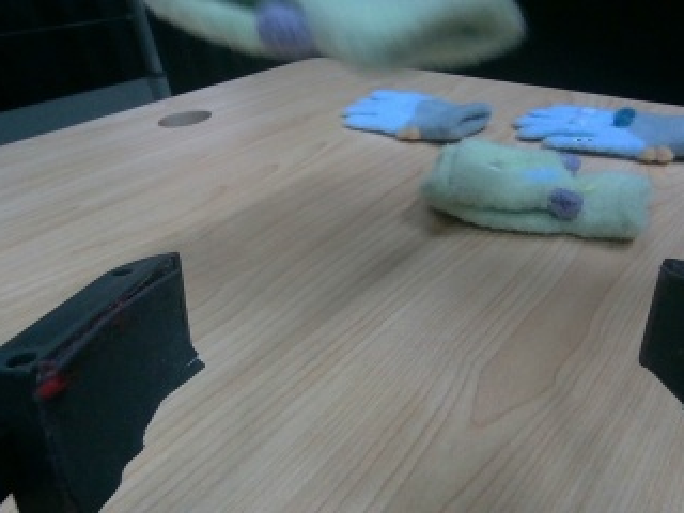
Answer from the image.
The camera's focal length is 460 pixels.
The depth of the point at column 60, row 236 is 28 cm.
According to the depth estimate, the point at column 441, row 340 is 18 cm from the camera.
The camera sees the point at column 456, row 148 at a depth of 26 cm.
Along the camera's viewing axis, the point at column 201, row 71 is 159 cm out.
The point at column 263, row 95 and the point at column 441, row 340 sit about 39 cm from each other.
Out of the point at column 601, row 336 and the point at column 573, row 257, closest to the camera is the point at column 601, row 336.
